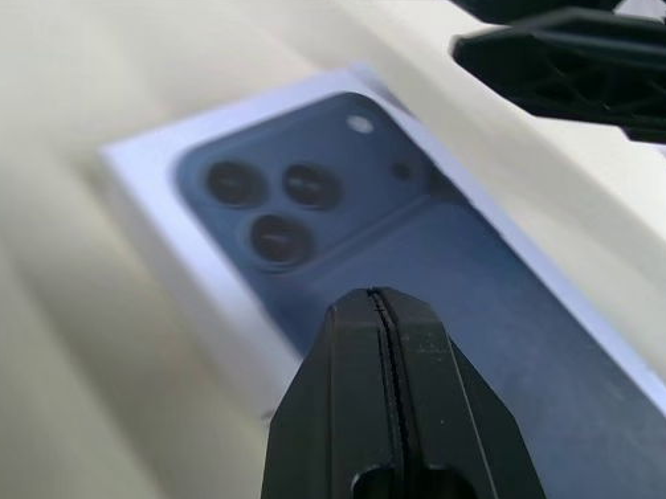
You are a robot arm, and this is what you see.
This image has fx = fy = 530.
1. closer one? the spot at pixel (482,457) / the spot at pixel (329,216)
spot at pixel (482,457)
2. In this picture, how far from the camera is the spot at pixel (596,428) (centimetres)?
12.8
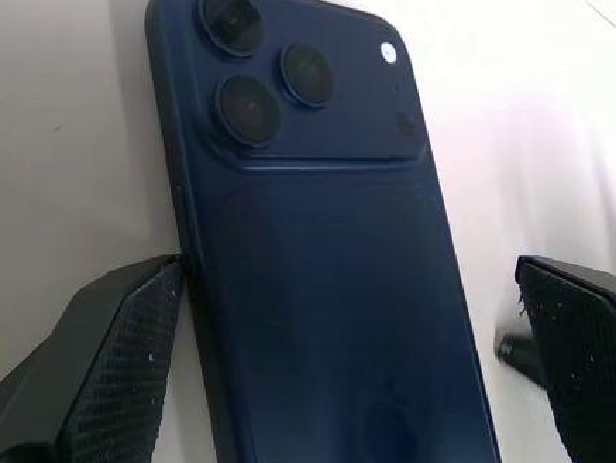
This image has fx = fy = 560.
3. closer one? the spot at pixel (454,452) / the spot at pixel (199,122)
spot at pixel (199,122)
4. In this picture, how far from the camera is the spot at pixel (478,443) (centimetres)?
13.3
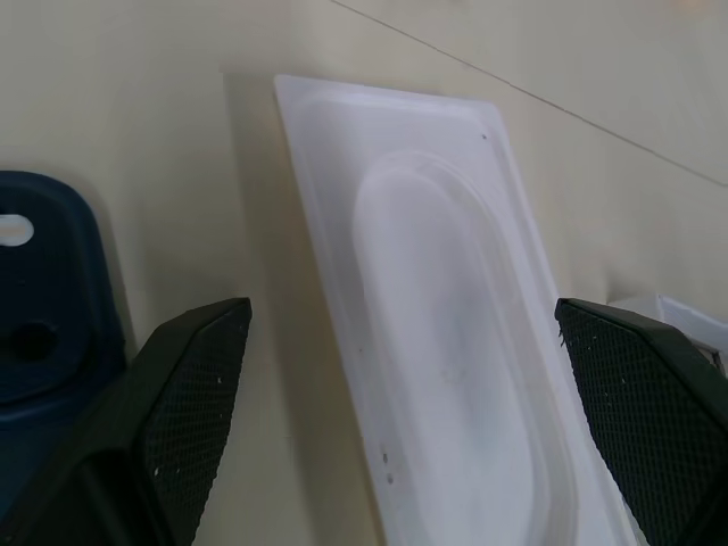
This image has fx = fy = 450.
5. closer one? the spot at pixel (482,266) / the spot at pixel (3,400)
spot at pixel (3,400)
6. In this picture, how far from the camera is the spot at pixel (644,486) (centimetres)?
7.0
